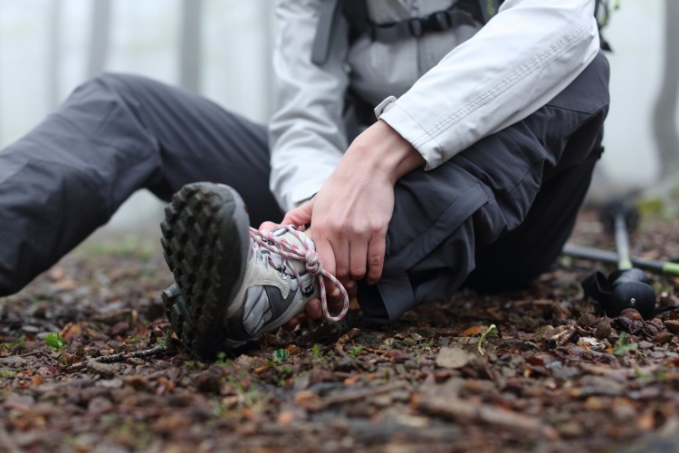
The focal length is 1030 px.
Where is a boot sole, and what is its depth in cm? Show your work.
Pixel: (204, 263)
Edge pixels: (198, 355), (209, 183)
Size in the image = √((209 − 198)² + (355 − 183)²) = 172 px
True size ≈ 20.3 cm
Depth = focal length × true size ÷ size in the image = 1030 × 20.3 ÷ 172 = 121.6 cm
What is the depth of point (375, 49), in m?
1.653
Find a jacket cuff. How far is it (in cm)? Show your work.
Pixel: (410, 131)
Edge pixels: (381, 101), (442, 163)
Size in the image = √((442 − 381)² + (163 − 101)²) = 87 px
True size ≈ 11.1 cm
Depth = focal length × true size ÷ size in the image = 1030 × 11.1 ÷ 87 = 131.4 cm
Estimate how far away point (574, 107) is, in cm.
141.0
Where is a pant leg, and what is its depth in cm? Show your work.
Pixel: (492, 204)
Edge pixels: (366, 314), (608, 101)
Size in the image = √((608 − 366)² + (314 − 101)²) = 322 px
True size ≈ 43.0 cm
Depth = focal length × true size ÷ size in the image = 1030 × 43.0 ÷ 322 = 137.5 cm
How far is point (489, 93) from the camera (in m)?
1.337
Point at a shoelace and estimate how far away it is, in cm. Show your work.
Pixel: (308, 261)
Edge pixels: (251, 227), (348, 309)
Size in the image = √((348 − 251)² + (309 − 227)²) = 127 px
True size ≈ 16.1 cm
Depth = focal length × true size ÷ size in the image = 1030 × 16.1 ÷ 127 = 130.6 cm
